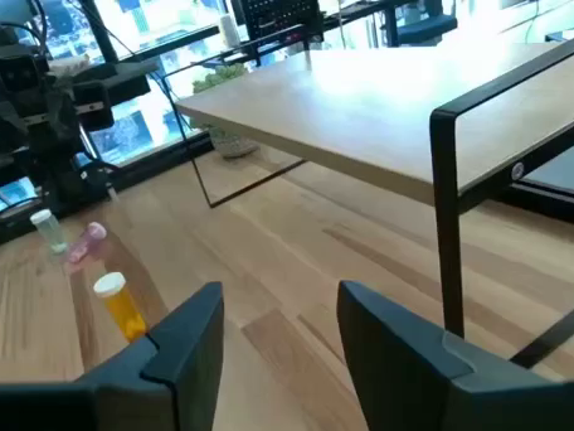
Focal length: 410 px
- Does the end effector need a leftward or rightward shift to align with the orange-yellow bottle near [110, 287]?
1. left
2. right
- 1.
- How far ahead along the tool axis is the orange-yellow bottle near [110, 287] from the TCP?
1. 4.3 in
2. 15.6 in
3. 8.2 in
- 3.
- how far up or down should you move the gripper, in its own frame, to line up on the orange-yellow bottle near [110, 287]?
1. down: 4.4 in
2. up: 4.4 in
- 1.
